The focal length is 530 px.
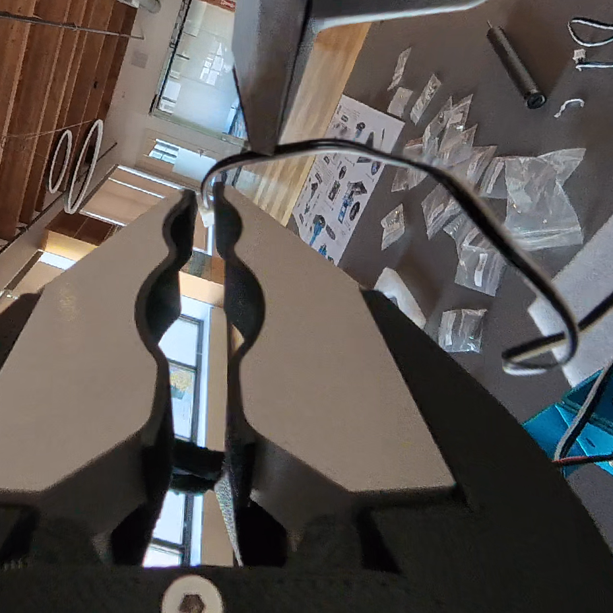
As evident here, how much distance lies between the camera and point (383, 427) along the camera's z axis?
0.254ft

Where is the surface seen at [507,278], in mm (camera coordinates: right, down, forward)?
(159, -29, 480)

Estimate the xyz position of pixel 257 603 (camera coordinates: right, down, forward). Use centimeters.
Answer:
(-0.6, 2.8, 5.5)

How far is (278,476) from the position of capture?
7.2 centimetres

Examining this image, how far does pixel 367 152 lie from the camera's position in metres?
0.168

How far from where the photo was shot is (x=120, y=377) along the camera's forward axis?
77 millimetres

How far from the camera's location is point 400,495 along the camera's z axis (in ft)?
0.231

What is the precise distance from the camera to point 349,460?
0.238 feet

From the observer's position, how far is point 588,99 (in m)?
0.447

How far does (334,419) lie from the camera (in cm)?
7.7
